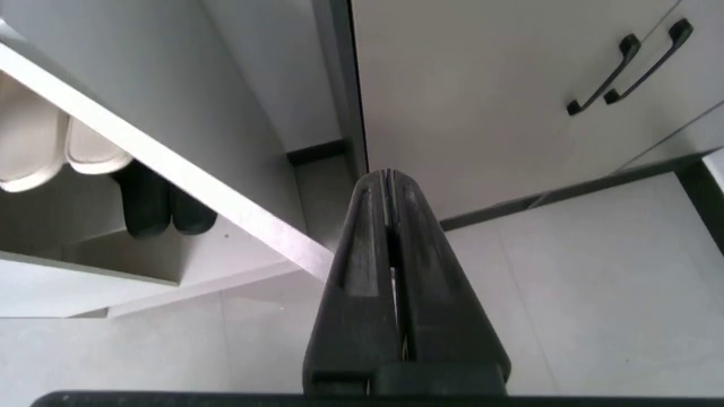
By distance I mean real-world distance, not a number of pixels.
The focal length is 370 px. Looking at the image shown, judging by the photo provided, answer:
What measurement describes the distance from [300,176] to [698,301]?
112.8 centimetres

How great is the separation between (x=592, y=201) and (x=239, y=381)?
1076 mm

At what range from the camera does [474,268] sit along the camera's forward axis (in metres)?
0.998

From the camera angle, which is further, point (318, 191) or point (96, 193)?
point (318, 191)

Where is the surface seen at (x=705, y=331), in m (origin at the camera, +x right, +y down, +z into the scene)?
(0.894, 0.338, 0.945)

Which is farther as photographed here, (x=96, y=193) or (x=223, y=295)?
(x=223, y=295)

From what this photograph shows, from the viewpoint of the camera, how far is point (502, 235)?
1.024m

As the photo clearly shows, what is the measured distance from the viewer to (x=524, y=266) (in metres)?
0.997

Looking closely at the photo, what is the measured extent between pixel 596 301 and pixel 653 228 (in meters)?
0.262

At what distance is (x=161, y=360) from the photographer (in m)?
0.979

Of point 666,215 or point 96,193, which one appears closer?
point 96,193

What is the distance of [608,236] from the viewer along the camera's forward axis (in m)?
1.003

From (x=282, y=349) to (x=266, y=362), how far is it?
51mm

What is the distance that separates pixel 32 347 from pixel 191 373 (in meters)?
0.470

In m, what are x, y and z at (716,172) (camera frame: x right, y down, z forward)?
(0.937, -0.075, 0.960)

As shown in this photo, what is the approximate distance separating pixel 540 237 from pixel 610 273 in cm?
19.8

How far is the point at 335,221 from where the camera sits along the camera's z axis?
1070 mm

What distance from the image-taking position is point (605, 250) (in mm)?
993

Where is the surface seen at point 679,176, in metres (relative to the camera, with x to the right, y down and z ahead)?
(0.914, -0.069, 1.045)

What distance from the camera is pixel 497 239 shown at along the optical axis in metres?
1.023

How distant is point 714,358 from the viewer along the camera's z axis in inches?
36.76
